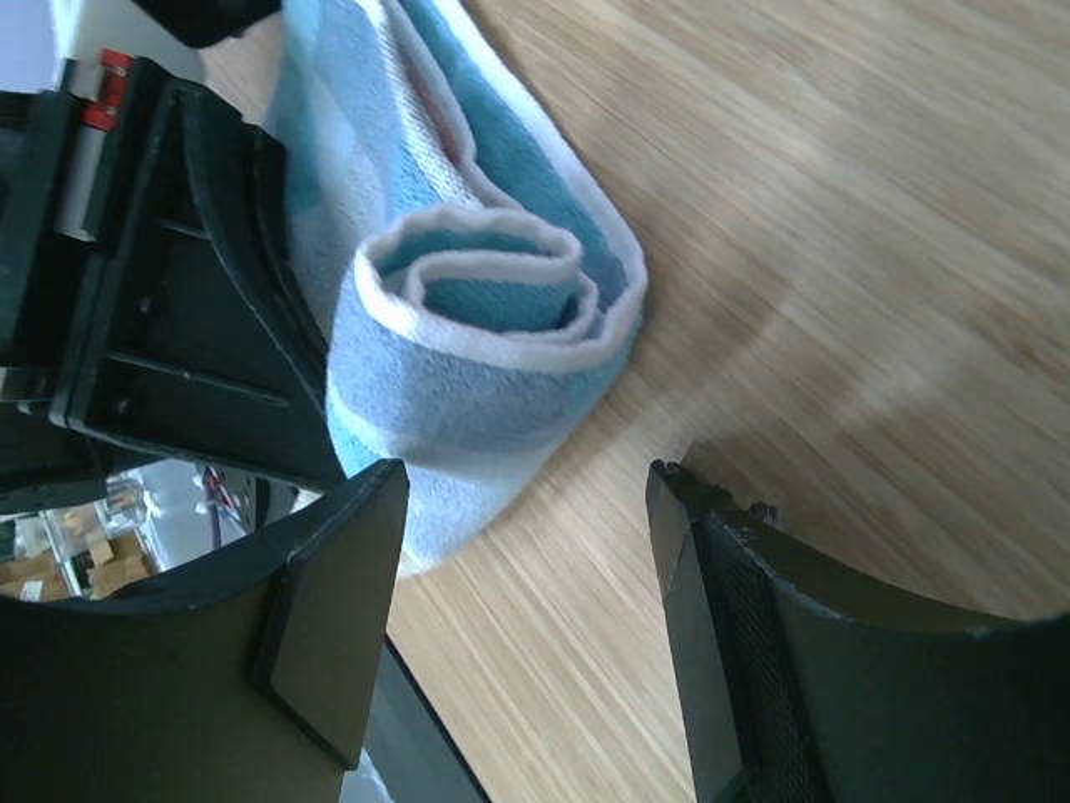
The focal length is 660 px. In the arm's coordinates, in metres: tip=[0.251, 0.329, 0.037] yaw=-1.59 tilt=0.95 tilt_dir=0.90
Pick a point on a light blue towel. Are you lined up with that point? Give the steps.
Light blue towel: at (470, 268)
Where the gripper would land, going straight down: (549, 469)
Offset right in the picture ≈ 0.000 m
Offset up in the picture ≈ 0.049 m
Picture right, in the arm's axes = (cos(yaw), sin(yaw)) = (cos(-1.59), sin(-1.59)) = (-0.019, -1.000)
Picture up, in the arm's axes = (-sin(yaw), cos(yaw)) = (1.000, -0.019)
Move = offset right · picture right + offset up · picture up = 0.000 · (-0.019, -1.000) + 0.049 · (1.000, -0.019) = (0.049, -0.001) m
Goal = tip + move = (0.251, 0.329) + (0.049, -0.001) = (0.300, 0.328) m
Length of the move = √(0.049² + (-0.001)²) = 0.049 m
Lined up (within 0.02 m)? 0.049 ≥ 0.02, so no
